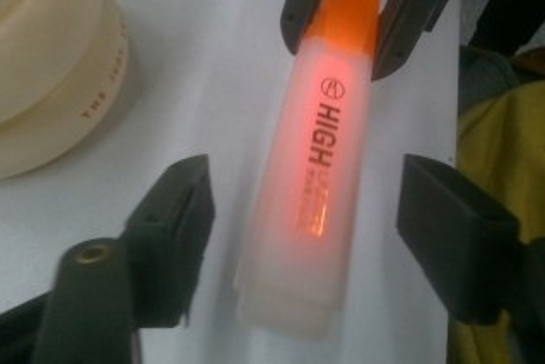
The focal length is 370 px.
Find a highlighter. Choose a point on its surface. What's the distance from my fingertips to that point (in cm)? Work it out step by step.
Where the fingertips would meet: pixel (301, 183), depth: about 11.4 cm
Highlighter: pixel (291, 275), depth: about 8.9 cm
Forward = object depth - fingertip depth = 8.9 - 11.4 = -2.5 cm
Right of the fingertips: about -0.5 cm
Down from the fingertips: about 2.1 cm
Straight-line distance = sqrt(forward^2 + right^2 + down^2) = sqrt((-2.5)^2 + (-0.5)^2 + 2.1^2) = 3.3 cm
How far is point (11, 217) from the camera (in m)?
0.138
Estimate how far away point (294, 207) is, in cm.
9.3
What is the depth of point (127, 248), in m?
0.066
